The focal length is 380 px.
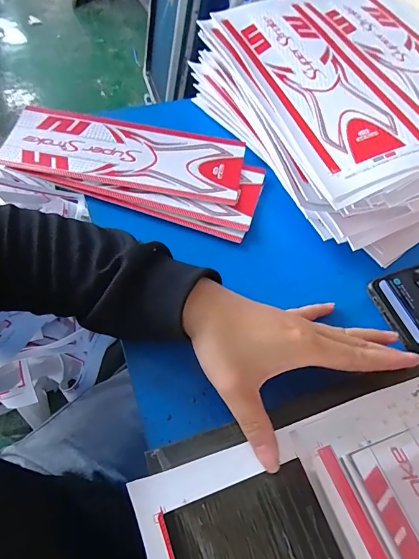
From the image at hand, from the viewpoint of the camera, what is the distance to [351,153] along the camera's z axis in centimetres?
36.0

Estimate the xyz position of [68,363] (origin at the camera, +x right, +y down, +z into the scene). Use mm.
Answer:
(-245, 147, 640)

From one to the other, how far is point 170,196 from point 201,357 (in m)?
0.205

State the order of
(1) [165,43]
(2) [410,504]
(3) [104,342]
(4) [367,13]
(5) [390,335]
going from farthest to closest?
1. (1) [165,43]
2. (3) [104,342]
3. (4) [367,13]
4. (5) [390,335]
5. (2) [410,504]

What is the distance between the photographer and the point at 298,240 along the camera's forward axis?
38.1 cm

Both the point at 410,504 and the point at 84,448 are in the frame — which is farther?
the point at 84,448

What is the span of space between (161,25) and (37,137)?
214.6 cm

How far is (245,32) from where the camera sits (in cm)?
46.1

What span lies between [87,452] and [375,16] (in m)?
0.696

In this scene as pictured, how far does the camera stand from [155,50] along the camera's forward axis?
237.4 centimetres

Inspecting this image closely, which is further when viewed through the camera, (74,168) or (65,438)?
(65,438)

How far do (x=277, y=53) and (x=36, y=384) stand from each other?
62.5 cm

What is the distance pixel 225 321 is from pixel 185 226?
150mm

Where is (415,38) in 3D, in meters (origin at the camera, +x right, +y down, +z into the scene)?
(0.250, -0.291, 0.472)

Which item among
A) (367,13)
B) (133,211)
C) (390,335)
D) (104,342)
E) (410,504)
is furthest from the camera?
(104,342)

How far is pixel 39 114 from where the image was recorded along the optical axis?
0.456 metres

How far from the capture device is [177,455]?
255mm

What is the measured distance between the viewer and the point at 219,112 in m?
0.496

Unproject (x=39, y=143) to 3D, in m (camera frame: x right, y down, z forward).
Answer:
(-0.196, -0.155, 0.433)

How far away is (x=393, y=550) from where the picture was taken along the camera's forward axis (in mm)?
229

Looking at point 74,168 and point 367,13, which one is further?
point 367,13

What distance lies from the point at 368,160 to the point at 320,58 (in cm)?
16.0

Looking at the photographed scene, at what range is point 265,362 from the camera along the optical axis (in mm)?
256
